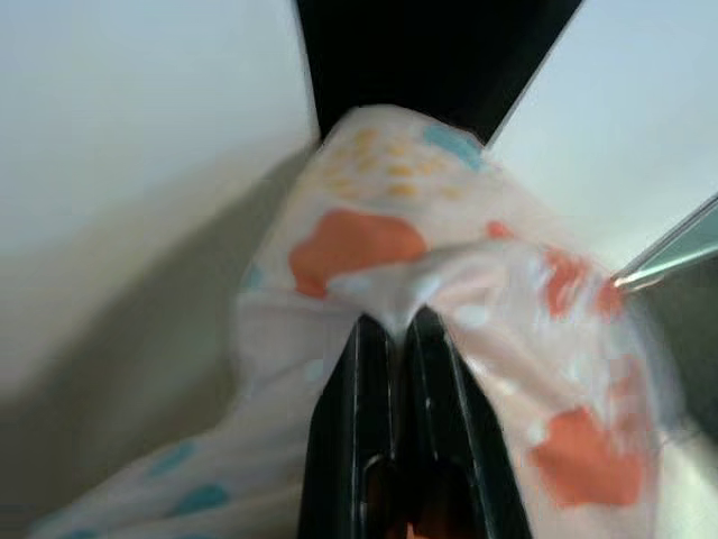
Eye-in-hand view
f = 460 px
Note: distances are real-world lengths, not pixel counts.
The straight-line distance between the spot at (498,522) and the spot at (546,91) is 38.4 cm.
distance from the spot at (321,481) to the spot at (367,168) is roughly 20.0 cm
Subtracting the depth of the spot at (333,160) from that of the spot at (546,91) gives 10.4 cm.
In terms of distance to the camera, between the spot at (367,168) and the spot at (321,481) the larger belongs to the spot at (367,168).
